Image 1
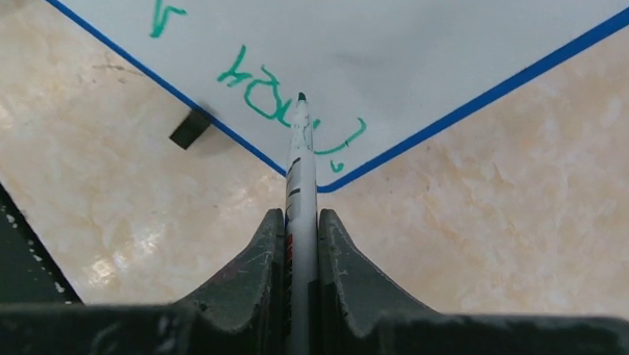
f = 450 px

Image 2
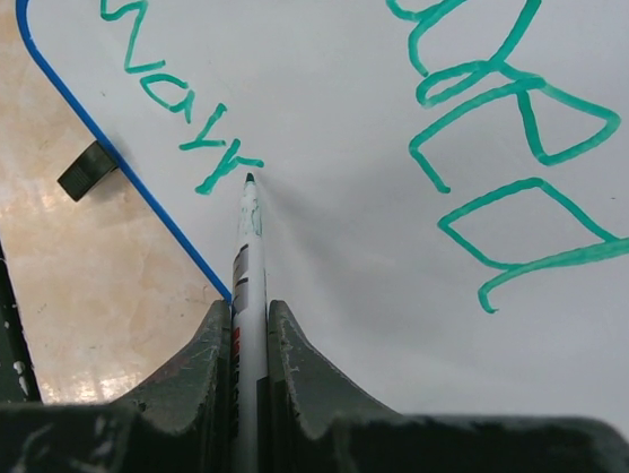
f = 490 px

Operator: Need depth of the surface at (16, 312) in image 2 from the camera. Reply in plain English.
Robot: I'd estimate 22.9 cm.
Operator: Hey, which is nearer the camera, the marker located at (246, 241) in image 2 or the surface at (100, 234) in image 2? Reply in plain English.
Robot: The marker located at (246, 241) in image 2, I think.
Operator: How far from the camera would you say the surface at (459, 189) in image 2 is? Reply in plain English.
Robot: It's roughly 15.7 cm from the lens.
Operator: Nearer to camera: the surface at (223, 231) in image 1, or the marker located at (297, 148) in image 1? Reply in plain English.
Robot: That's the marker located at (297, 148) in image 1.
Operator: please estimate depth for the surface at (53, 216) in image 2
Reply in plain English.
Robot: Around 23.1 cm.
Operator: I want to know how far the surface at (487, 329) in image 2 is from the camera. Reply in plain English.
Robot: I'd say 17.9 cm.
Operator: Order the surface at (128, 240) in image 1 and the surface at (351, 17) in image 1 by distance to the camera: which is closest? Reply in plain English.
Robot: the surface at (351, 17) in image 1
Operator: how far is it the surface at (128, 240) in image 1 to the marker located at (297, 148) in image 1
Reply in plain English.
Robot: The distance is about 19.1 cm.
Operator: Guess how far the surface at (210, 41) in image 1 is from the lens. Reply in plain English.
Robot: Approximately 22.2 cm.
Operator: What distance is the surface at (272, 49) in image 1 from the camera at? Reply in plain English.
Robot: Roughly 21.3 cm.
